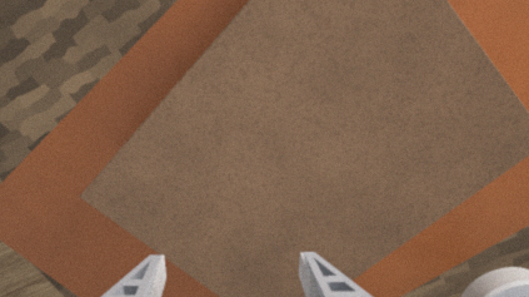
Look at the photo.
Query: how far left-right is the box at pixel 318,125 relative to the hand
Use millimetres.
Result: Right 54 millimetres.
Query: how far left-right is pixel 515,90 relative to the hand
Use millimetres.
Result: Right 248 millimetres.
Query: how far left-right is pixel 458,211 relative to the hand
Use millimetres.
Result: Right 233 millimetres.
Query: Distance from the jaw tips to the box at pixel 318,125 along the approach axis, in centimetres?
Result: Approximately 8.6 centimetres.
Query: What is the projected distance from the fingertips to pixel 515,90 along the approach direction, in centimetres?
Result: Approximately 17.0 centimetres.
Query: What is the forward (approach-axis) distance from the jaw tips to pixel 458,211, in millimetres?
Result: Approximately 175 millimetres.
